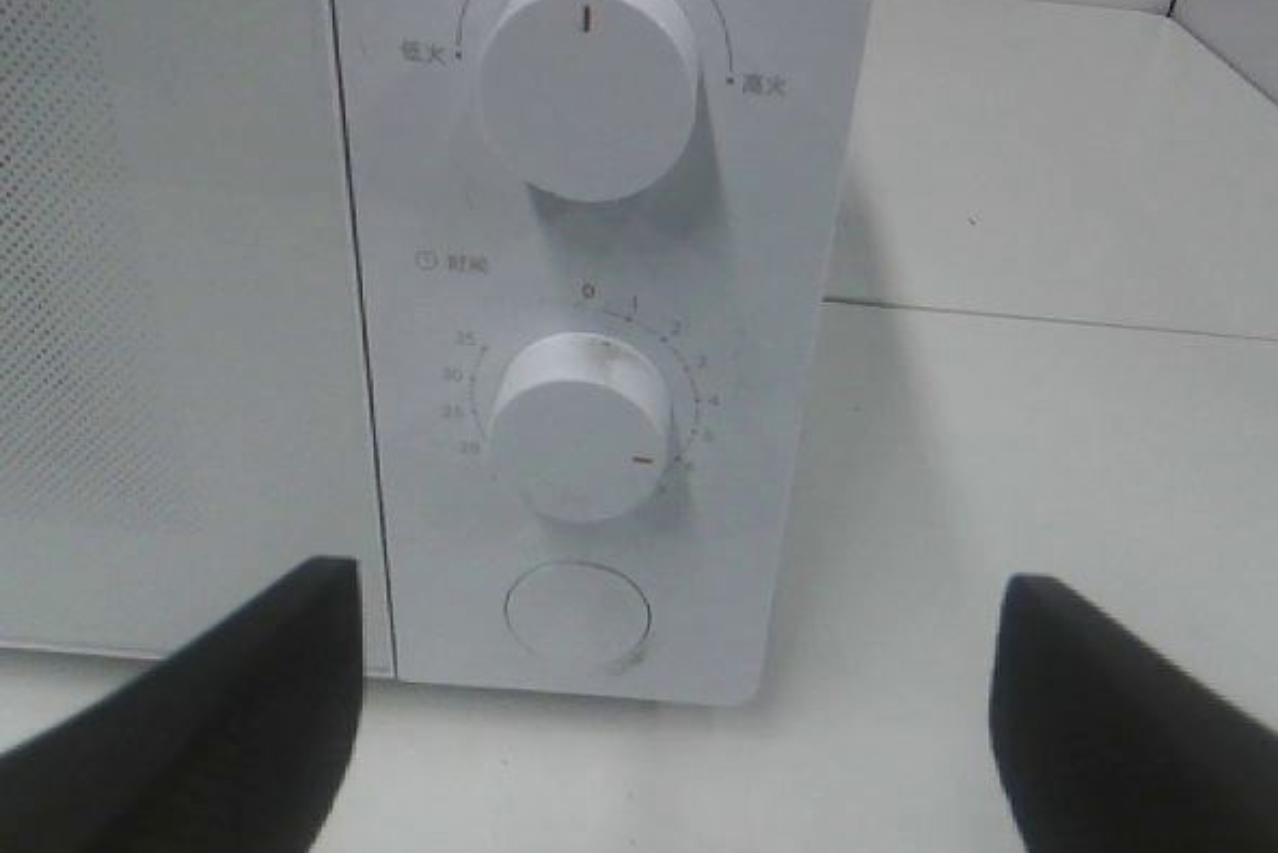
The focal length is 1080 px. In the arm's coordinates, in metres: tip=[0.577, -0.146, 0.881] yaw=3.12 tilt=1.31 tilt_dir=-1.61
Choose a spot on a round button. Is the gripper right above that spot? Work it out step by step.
Round button: at (577, 614)
Spot straight below the gripper: below the picture
Error right in the picture ~ -0.016 m
Error up in the picture ~ 0.098 m
Picture right, in the arm's axes = (cos(yaw), sin(yaw)) = (cos(3.12), sin(3.12)) = (-1.000, 0.022)
Picture up, in the arm's axes = (-sin(yaw), cos(yaw)) = (-0.022, -1.000)
Move = error right * picture right + error up * picture up = -0.016 * (-1.000, 0.022) + 0.098 * (-0.022, -1.000) = (0.014, -0.098) m
Goal = tip + move = (0.577, -0.146) + (0.014, -0.098) = (0.591, -0.244) m
Length of the move = sqrt(0.014**2 + (-0.098)**2) = 0.099 m
Lined up (within 0.02 m)? 0.099 >= 0.02, so no
